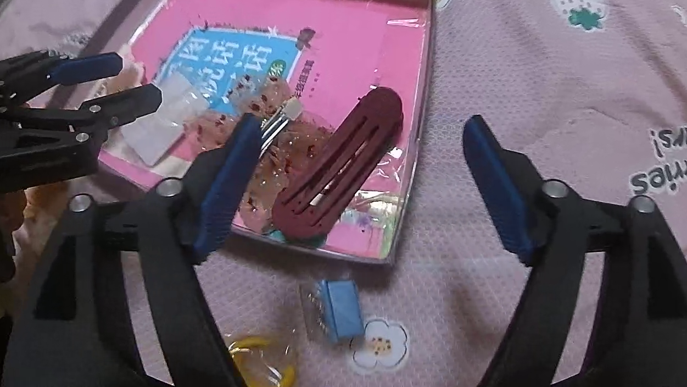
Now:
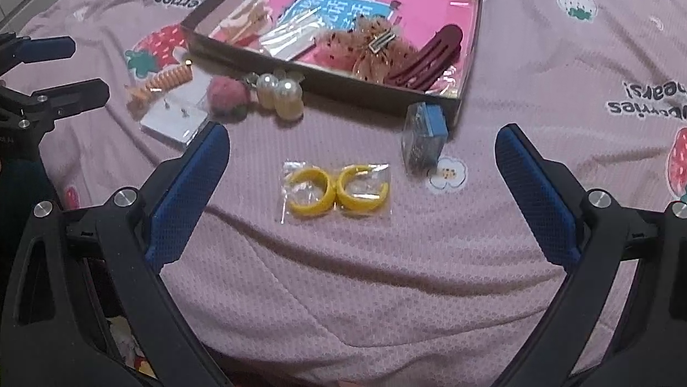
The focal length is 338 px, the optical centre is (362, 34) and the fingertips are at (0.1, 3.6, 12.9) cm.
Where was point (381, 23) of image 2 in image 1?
[270, 98]
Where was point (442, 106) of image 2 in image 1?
[356, 278]
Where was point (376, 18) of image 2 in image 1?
[266, 84]
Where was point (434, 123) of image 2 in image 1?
[340, 317]
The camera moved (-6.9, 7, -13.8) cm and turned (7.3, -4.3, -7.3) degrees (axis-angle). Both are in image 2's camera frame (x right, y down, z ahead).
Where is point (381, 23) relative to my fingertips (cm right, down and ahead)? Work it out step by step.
Same point in image 1: (270, 98)
Lens distortion: small
Without the rotation = (270, 98) rotated by (-7.3, 4.3, 7.3) degrees = (284, 131)
Disparity in y = 131 - 23 = 108 px
Pixels from centre = 131 - 34 = 97 px
Depth = (focal length · move down - pixels from centre · move ahead) / disparity = (338 · 7 - 97 · (-13.8)) / 108 = (2366 - (-1338.6)) / 108 = 3704.6 / 108 = 34.3 cm
Right of the camera = (x - centre x) · depth / focal length = (381 - 362) · 34.3 / 338 = 1.9 cm
Down from the camera = (y - centre y) · depth / focal length = (23 - 34) · 34.3 / 338 = -1.1 cm
From the fingertips = (right, down, depth) - fingertips = (1.9, -1.1, 34.3) - (0.1, 3.6, 12.9) = (1.8, -4.7, 21.4) cm
Between the fingers? no
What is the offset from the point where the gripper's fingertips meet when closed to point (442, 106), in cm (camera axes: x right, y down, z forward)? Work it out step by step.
Same point in image 1: (356, 278)
Lens distortion: too large to triangulate
Depth by eye ≈ 25.8 cm
Right of the camera ≈ 6.4 cm
Down from the camera ≈ 5.7 cm
From the fingertips = (right, down, depth) - fingertips = (6.4, 5.7, 25.8) - (0.1, 3.6, 12.9) = (6.3, 2.1, 12.9) cm
Between the fingers? no
